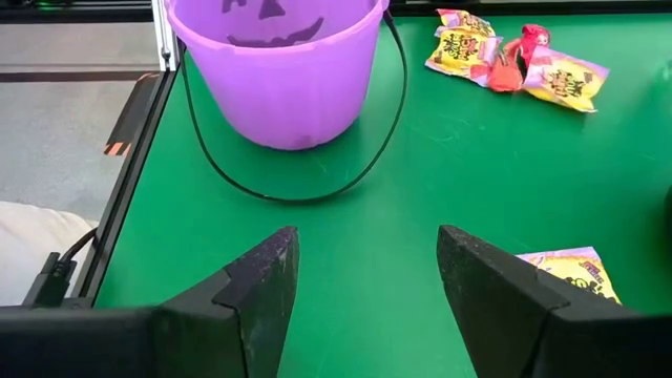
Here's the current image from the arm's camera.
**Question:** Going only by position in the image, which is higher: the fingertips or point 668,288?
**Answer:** the fingertips

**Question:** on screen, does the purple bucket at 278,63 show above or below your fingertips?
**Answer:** above

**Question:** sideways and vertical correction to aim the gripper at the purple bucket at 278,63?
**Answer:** left by 4.7 centimetres, up by 5.3 centimetres

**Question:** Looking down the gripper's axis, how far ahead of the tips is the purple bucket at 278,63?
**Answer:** approximately 14.2 centimetres

